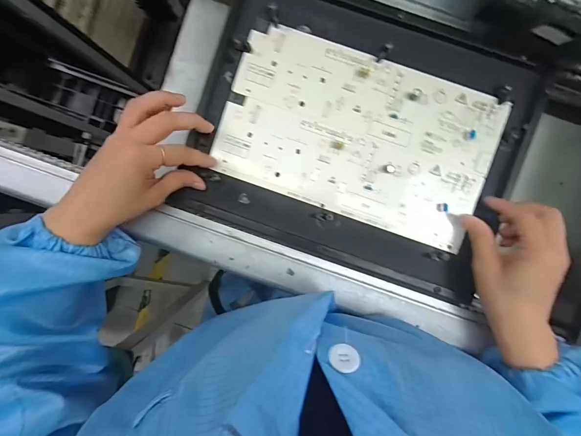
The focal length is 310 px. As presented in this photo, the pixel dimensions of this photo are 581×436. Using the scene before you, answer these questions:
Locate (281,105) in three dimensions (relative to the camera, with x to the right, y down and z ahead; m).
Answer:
(-0.009, -0.124, 0.346)

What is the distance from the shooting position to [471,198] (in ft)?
1.127

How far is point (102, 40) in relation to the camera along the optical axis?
753 mm

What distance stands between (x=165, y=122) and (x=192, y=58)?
0.224 metres

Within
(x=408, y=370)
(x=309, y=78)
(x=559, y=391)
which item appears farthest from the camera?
(x=309, y=78)

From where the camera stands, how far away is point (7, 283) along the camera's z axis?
0.786ft

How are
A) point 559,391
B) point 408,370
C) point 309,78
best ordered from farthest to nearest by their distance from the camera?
1. point 309,78
2. point 559,391
3. point 408,370

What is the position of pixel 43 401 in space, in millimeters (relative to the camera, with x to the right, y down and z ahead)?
(-193, 143, 245)

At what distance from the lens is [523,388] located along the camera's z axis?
277mm

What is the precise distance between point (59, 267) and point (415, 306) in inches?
13.45

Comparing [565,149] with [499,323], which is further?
[565,149]

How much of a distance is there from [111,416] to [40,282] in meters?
0.120

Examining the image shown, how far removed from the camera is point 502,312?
296 millimetres

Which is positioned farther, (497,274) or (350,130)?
(350,130)

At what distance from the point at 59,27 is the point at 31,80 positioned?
18.87 inches

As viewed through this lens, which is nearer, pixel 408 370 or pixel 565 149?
pixel 408 370

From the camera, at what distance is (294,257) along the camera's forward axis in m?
0.348

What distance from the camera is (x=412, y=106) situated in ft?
1.116

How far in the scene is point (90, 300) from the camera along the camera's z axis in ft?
1.080

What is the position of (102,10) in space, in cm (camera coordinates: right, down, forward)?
(-43.2, -48.0, 72.3)

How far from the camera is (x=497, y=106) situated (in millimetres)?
338

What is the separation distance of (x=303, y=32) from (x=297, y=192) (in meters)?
0.174

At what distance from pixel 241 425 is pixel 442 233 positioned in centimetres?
28.0
